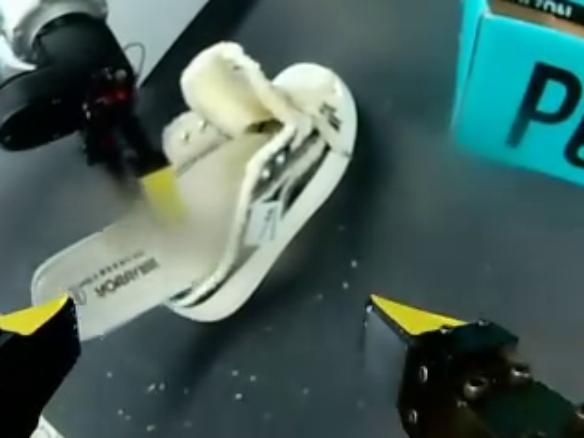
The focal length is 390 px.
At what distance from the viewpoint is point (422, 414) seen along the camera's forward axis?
82 millimetres

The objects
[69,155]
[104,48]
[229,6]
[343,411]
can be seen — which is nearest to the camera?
[104,48]

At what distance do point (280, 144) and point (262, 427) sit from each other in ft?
0.706

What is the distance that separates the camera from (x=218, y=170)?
0.956ft

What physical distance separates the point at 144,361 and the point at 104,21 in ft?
0.962

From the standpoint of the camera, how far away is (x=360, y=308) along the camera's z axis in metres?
0.302

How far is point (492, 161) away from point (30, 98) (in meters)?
0.389

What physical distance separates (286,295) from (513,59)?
0.828ft

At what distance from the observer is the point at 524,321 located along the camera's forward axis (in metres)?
0.271

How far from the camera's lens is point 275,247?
30.9 centimetres

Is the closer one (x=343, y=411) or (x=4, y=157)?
(x=343, y=411)

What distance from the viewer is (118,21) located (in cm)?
38.5

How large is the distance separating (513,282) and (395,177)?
144 millimetres

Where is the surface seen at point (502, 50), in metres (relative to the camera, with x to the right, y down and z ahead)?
(0.154, -0.111, 0.228)

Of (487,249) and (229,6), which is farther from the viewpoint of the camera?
(229,6)

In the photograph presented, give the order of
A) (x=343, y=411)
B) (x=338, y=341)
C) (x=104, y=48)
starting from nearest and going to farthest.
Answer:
(x=104, y=48) → (x=343, y=411) → (x=338, y=341)

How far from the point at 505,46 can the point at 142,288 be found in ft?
0.979

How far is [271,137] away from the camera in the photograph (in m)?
0.293

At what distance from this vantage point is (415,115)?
1.214 ft

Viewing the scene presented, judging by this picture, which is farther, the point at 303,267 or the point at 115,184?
the point at 115,184

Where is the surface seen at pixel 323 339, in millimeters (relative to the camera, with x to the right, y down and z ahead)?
(27, 95, 296)

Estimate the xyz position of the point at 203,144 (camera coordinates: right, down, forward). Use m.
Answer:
(-0.069, -0.058, 0.294)

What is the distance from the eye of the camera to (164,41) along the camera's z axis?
1.544 ft
